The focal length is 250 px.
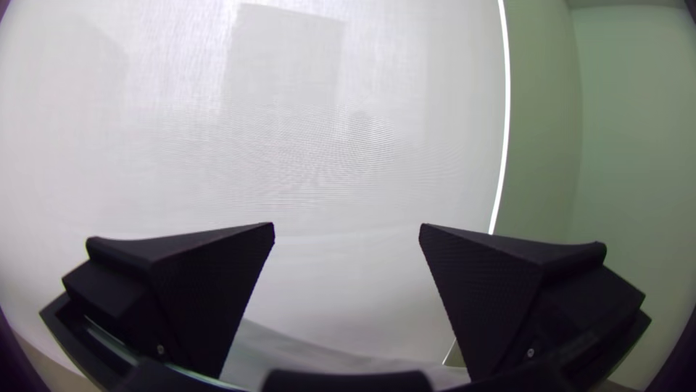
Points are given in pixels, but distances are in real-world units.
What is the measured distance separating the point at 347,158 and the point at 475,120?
241 millimetres

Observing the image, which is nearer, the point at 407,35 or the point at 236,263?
the point at 236,263

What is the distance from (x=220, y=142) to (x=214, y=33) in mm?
116

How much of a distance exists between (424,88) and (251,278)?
12.45 inches

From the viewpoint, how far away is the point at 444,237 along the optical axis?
0.279 feet

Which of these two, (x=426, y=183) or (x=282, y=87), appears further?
(x=426, y=183)

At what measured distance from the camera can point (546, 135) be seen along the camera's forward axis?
38.0 cm

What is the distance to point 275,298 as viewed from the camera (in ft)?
0.88

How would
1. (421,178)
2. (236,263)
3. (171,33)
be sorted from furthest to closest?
1. (421,178)
2. (171,33)
3. (236,263)

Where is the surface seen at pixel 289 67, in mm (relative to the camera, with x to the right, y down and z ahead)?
(-62, -104, 243)

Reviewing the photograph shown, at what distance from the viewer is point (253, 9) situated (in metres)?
0.21

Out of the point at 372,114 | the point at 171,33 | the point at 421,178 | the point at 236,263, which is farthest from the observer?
the point at 421,178

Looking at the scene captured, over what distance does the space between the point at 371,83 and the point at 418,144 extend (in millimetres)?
106

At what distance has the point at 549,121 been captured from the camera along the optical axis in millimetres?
372

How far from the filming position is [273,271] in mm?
267

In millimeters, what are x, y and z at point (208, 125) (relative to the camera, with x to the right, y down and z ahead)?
(-140, -41, 218)

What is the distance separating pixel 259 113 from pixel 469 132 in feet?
1.04

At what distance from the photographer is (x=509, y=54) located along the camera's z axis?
0.40 metres

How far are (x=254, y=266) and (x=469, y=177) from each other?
0.39m

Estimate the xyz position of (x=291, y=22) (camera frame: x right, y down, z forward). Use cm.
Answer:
(-6.2, -15.6, 23.4)

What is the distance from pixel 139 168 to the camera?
190mm

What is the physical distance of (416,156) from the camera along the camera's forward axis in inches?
13.02
